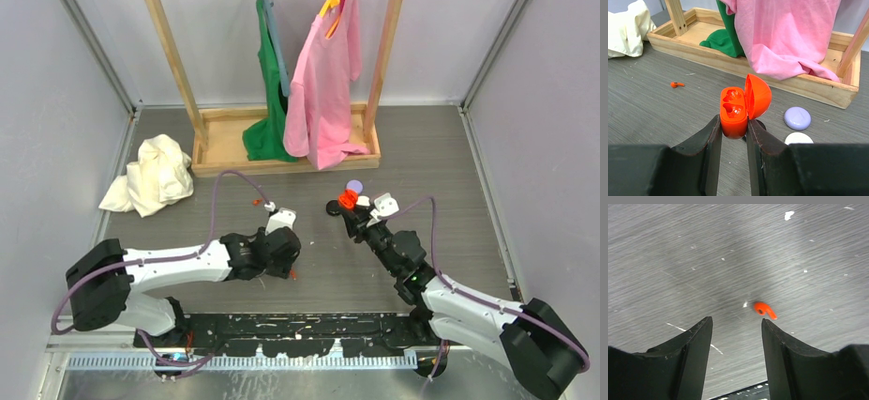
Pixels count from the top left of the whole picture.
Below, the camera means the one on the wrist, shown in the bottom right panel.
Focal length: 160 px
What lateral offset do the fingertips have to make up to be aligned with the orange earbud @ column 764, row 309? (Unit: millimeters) 33 mm right or so.
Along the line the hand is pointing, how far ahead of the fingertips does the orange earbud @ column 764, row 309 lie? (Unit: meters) Looks like 0.032 m.
